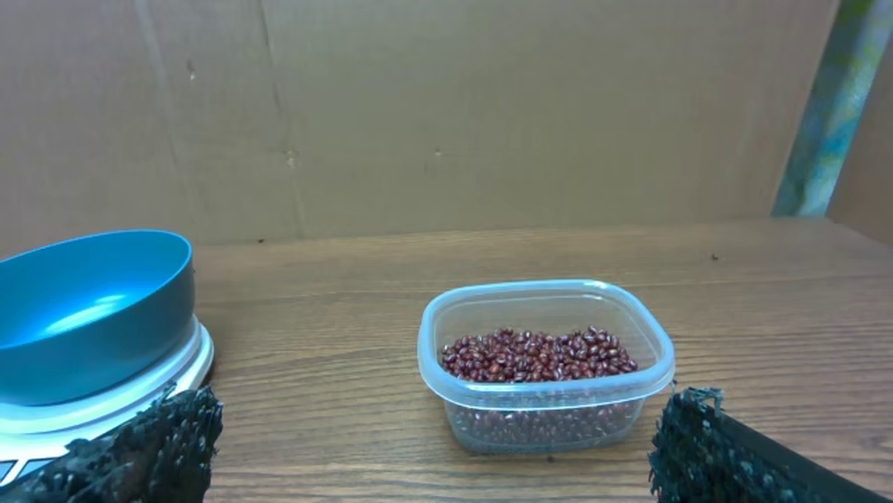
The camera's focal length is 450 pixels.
Sweeping your eyes across from the right edge, would the white scale located at column 38, row 428 be seen before or after the midpoint?
after
Which side of the white scale located at column 38, row 428 would you tap to send it toward the middle of the picture, right or left?
left
